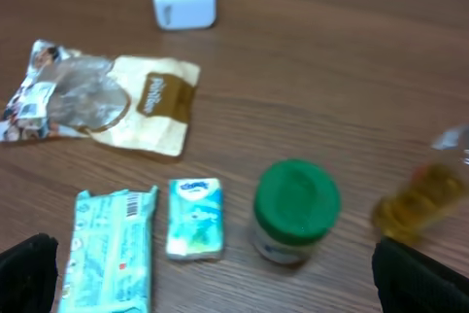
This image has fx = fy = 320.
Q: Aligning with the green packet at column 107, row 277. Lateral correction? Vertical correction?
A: Left: 9.9 centimetres, then down: 14.9 centimetres
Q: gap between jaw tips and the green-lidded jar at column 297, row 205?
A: 15.8 centimetres
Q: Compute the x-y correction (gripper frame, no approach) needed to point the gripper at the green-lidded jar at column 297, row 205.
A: Right: 5.7 centimetres, then down: 7.7 centimetres
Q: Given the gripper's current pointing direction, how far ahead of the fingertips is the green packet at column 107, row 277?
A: 12.1 centimetres
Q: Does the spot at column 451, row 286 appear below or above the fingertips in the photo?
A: Below
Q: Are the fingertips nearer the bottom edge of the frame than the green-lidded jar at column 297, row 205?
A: Yes
